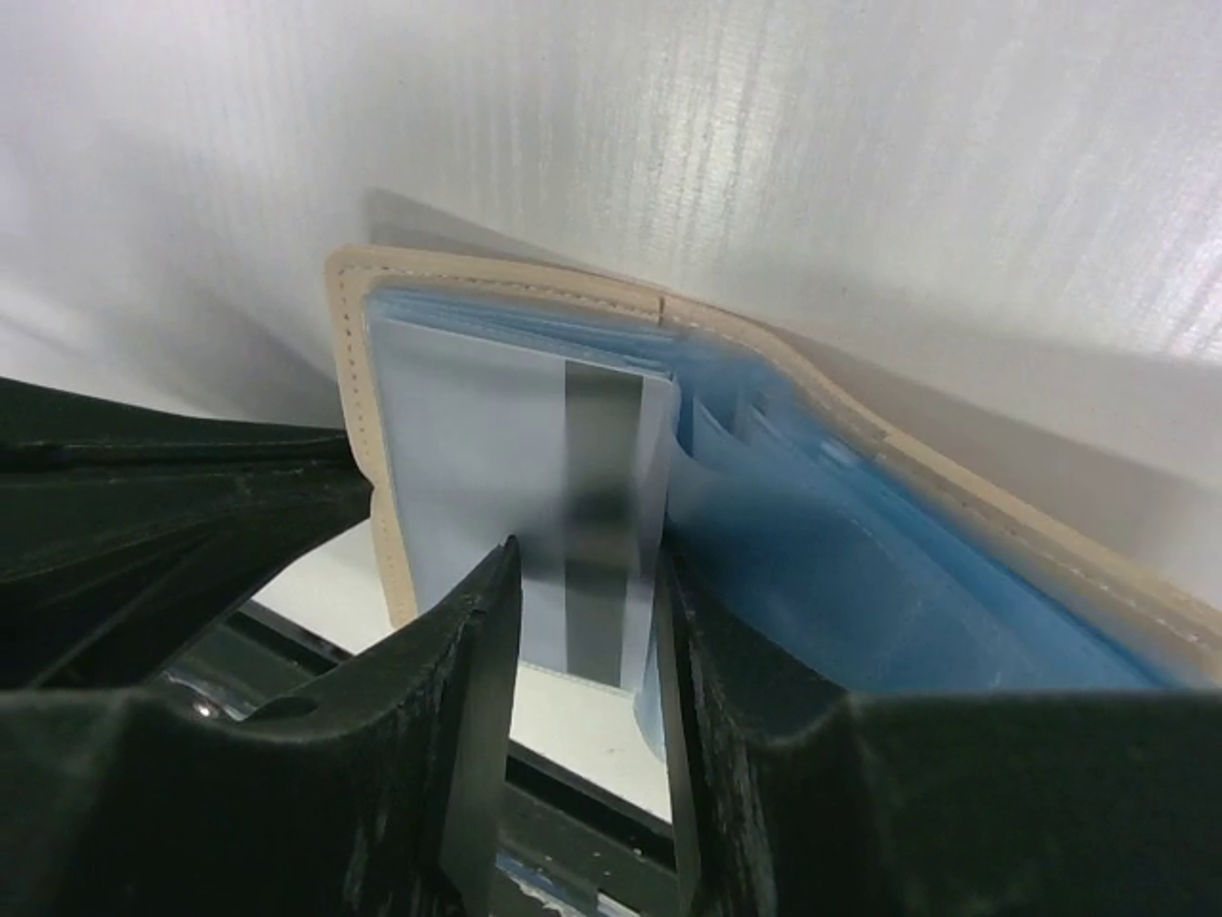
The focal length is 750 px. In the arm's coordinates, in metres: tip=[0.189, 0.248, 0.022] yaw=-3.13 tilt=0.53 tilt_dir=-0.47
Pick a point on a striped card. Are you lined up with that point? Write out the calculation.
Striped card: pixel (499, 478)
Spot straight below the gripper: (585, 561)
Gap right in the picture ~ -0.015 m
Gap up in the picture ~ 0.019 m
Picture right, in the arm's axes = (cos(yaw), sin(yaw)) = (cos(-3.13), sin(-3.13)) = (-1.000, -0.012)
Picture up, in the arm's axes = (-sin(yaw), cos(yaw)) = (0.012, -1.000)
Move = gap right * picture right + gap up * picture up = -0.015 * (-1.000, -0.012) + 0.019 * (0.012, -1.000) = (0.015, -0.019) m
Target = tip + move = (0.189, 0.248) + (0.015, -0.019) = (0.204, 0.229) m
Length of the move = sqrt(0.015**2 + (-0.019)**2) = 0.024 m
Lined up (within 0.02 m)? 0.024 >= 0.02, so no
